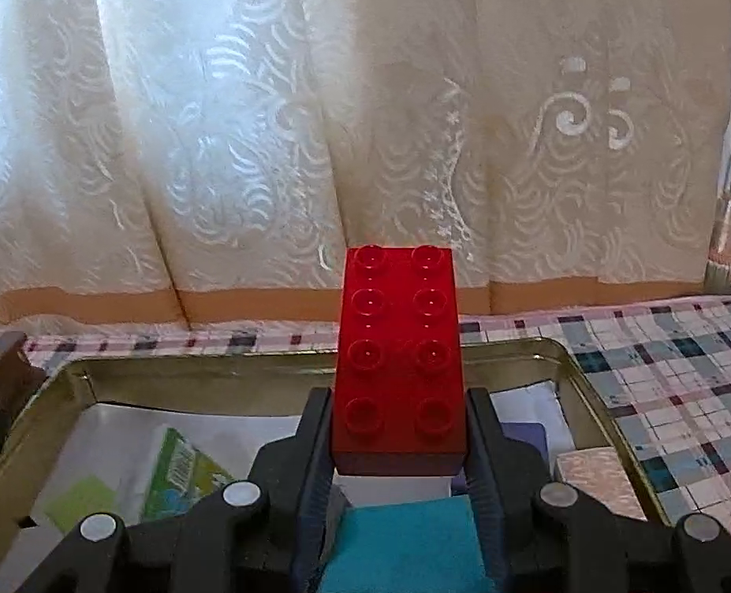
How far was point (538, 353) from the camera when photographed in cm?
24.5

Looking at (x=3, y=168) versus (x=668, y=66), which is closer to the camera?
(x=668, y=66)

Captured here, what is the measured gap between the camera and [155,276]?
369 mm

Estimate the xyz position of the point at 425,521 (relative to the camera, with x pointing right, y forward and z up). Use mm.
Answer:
(19, 145, -74)

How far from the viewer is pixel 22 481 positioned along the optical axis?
19.3 cm

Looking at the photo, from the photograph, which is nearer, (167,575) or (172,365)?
(167,575)

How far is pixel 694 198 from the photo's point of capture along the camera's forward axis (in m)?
0.32

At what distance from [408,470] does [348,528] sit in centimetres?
6.9

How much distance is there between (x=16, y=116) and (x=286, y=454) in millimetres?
409

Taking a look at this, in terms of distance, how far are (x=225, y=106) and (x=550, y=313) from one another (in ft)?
0.93

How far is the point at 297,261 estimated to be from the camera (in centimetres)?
35.5

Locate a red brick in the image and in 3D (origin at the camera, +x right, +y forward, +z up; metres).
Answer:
(398, 350), at (0.008, 0.118, -0.013)

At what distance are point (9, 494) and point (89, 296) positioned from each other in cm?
22.9

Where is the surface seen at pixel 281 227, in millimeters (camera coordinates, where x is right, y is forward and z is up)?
(-60, 341, 49)

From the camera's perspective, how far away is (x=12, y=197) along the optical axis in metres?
0.36

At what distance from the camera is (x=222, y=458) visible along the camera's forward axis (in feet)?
0.79

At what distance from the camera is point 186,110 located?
0.30m

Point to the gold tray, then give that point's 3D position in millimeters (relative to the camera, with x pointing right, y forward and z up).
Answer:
(587,398), at (103, 208, -49)

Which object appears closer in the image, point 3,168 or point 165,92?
point 165,92
